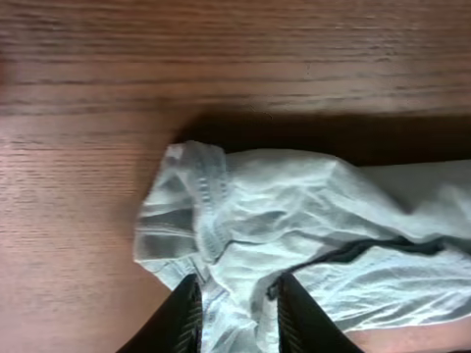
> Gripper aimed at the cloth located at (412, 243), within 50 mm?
nope
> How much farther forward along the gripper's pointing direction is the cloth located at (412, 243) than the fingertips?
Approx. 54 mm.
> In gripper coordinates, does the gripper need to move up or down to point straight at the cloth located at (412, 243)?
Down.
